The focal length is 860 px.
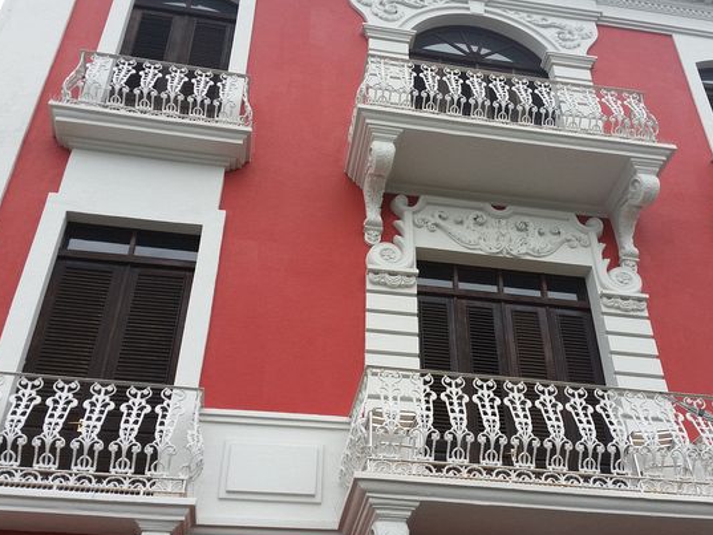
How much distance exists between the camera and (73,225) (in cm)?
948

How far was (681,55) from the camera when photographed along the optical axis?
1260 cm

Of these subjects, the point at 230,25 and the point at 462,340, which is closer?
the point at 462,340

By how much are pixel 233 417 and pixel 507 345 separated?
10.1 ft

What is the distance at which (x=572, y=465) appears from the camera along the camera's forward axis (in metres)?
8.39

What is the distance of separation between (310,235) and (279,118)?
72.0 inches

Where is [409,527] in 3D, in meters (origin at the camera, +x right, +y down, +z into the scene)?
(0.46, 2.26, 7.48)

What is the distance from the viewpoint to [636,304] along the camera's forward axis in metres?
9.57

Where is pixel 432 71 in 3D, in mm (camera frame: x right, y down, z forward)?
(940, -2438, 10585)

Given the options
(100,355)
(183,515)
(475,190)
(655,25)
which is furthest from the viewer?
(655,25)

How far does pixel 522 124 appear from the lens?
9943mm

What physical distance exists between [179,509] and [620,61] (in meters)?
8.94

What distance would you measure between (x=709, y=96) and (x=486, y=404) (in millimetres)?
7387

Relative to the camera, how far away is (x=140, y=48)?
1129 cm

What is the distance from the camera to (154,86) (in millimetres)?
10622

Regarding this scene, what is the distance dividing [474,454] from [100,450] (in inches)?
134

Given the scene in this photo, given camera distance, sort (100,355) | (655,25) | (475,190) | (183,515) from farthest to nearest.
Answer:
(655,25), (475,190), (100,355), (183,515)

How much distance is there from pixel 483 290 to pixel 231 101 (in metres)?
3.67

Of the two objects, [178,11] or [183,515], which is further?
[178,11]

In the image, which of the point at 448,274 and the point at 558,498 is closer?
the point at 558,498

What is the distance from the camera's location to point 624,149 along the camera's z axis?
975cm

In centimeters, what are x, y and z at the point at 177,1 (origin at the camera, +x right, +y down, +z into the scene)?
(-249, -369, 1205)

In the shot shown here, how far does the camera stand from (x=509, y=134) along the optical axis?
31.9 ft
